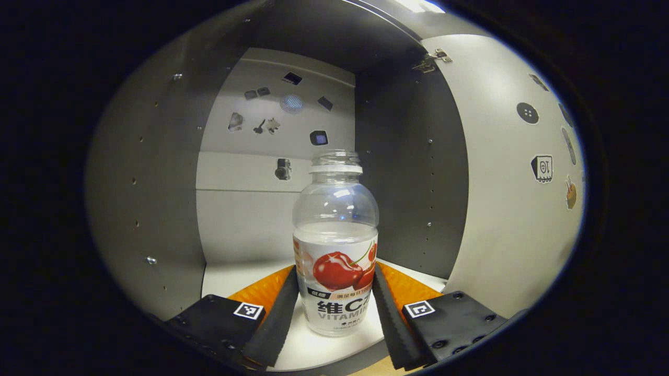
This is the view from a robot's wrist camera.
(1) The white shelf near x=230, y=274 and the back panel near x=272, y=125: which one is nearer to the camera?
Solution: the white shelf
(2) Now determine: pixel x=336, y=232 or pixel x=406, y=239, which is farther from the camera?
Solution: pixel x=406, y=239
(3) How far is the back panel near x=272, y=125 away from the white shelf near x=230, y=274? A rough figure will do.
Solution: about 318 millimeters
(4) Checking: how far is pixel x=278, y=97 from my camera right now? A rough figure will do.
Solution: about 290 millimeters
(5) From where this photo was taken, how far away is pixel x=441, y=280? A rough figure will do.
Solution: about 196 millimeters
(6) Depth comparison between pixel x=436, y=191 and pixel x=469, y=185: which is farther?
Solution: pixel x=436, y=191
